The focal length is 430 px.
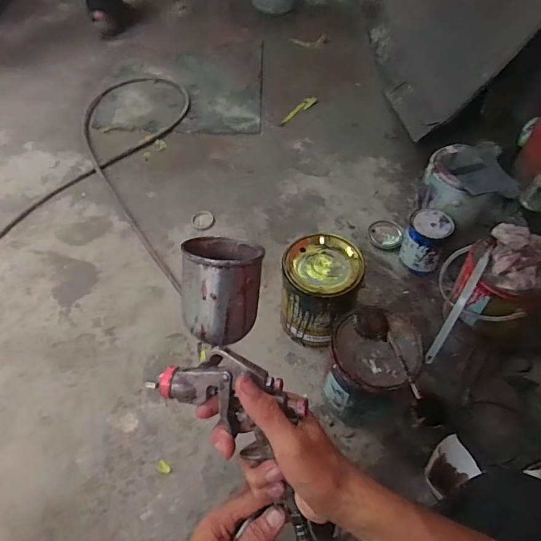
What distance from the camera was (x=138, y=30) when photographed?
1.850 m

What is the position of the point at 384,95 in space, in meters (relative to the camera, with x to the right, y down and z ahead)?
(0.425, -0.652, 1.601)

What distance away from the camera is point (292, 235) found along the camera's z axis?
1.151 meters

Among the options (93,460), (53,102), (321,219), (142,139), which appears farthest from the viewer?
(53,102)

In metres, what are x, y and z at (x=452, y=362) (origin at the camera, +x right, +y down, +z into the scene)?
(0.418, 0.211, 0.985)

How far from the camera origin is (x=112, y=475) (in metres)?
0.819

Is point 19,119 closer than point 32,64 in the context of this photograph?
Yes

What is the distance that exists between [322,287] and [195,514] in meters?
0.476

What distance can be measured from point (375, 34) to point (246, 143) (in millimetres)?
982

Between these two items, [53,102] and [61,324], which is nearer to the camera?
[61,324]

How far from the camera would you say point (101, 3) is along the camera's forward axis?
1738mm

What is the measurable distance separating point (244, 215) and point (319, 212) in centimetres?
21.6

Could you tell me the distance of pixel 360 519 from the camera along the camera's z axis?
34.6 cm

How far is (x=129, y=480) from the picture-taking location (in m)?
0.811

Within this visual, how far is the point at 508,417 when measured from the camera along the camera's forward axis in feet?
3.024

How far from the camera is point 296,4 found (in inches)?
86.78

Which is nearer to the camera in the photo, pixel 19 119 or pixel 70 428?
pixel 70 428

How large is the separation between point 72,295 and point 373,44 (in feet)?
5.365

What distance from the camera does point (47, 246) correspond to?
1126mm

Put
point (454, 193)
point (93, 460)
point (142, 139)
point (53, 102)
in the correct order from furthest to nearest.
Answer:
point (53, 102)
point (142, 139)
point (454, 193)
point (93, 460)

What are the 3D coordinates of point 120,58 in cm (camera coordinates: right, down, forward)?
(-61.2, -86.2, 174.8)

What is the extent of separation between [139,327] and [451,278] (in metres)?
0.751

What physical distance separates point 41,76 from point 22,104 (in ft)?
0.674
